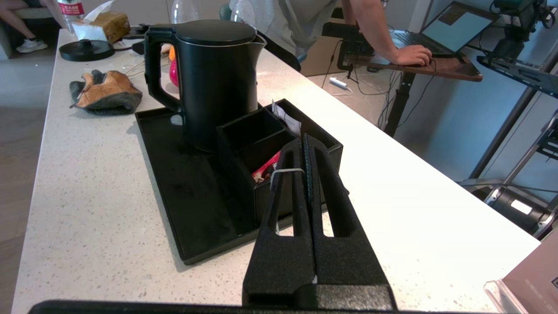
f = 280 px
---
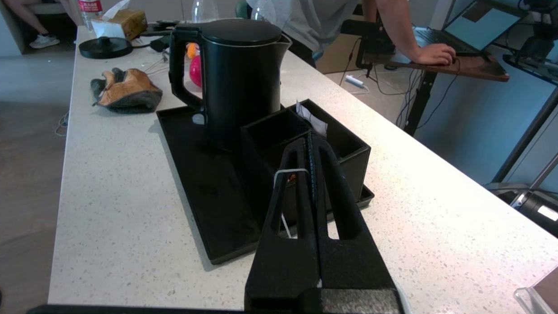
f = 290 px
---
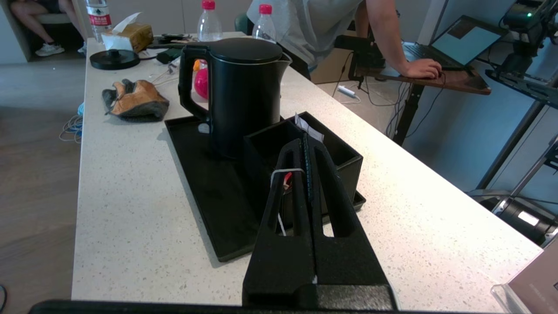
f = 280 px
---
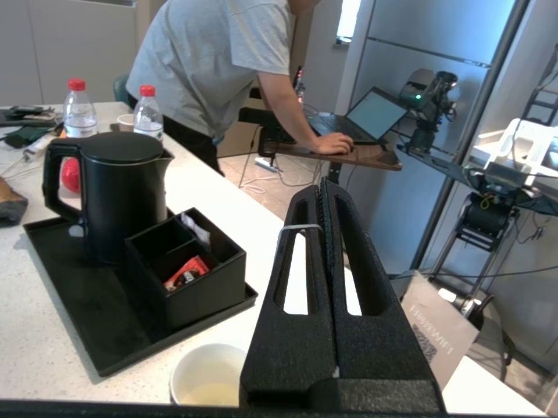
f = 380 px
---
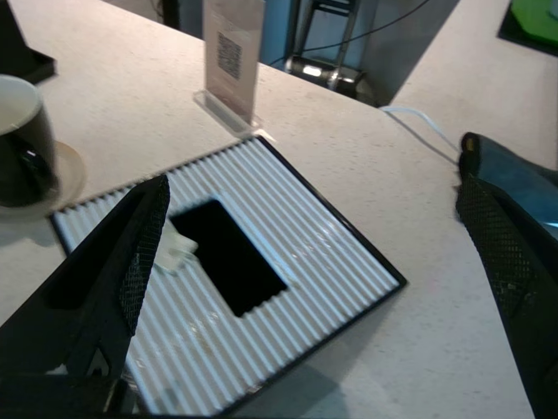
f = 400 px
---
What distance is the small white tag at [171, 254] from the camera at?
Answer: 19.9 centimetres.
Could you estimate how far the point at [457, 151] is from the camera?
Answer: 52.4 centimetres.
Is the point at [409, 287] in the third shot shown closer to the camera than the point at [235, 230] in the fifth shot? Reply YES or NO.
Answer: NO.
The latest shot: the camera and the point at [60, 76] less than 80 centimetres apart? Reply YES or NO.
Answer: YES.
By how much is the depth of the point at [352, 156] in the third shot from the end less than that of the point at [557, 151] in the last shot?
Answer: 16.2 centimetres.
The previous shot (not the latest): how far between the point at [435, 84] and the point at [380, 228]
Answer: 87.5 centimetres.
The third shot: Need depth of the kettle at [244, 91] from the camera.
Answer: 45.0 centimetres.
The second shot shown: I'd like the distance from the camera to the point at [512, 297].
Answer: 31.8 centimetres.
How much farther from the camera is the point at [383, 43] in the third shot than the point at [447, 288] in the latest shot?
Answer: 63.0 centimetres.
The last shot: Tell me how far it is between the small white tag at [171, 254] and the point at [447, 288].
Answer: 28.9 centimetres.
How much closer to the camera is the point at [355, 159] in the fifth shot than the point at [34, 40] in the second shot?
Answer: 290.9 centimetres.
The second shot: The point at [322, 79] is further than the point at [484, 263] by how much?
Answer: 41.5 centimetres.
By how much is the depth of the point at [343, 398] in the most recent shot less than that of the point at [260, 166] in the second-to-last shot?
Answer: 269.3 centimetres.
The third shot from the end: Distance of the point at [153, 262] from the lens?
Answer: 35.6 centimetres.
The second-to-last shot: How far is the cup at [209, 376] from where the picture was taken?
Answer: 39.7 centimetres.
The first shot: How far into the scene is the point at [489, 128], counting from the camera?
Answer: 133.1 centimetres.
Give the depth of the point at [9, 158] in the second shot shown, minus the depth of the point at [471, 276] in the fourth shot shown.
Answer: 61.3 centimetres.
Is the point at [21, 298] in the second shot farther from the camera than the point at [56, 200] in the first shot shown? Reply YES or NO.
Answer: YES.
